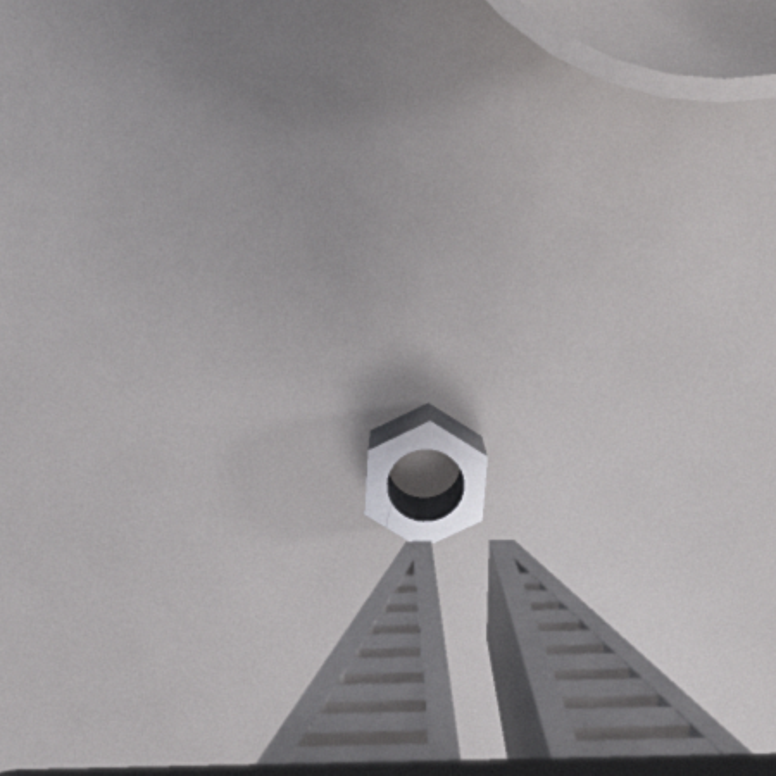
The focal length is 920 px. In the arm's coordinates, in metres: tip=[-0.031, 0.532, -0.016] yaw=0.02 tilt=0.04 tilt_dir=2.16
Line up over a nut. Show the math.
Nut: at (425, 509)
Spot straight below the gripper: (445, 483)
Gap right in the image ≈ -0.004 m
Gap up in the image ≈ -0.003 m
Image right, in the arm's axes = (cos(yaw), sin(yaw)) = (cos(0.02), sin(0.02)) = (1.000, 0.020)
Image up, in the arm's axes = (-sin(yaw), cos(yaw)) = (-0.020, 1.000)
Move = gap right · image right + gap up · image up = -0.004 · (1.000, 0.020) + (-0.003) · (-0.020, 1.000) = (-0.004, -0.003) m
Goal = tip + move = (-0.031, 0.532) + (-0.004, -0.003) = (-0.035, 0.529) m
Length of the move = √((-0.004)² + (-0.003)²) = 0.005 m
Lined up already (within 0.02 m)? 0.005 < 0.02, so yes
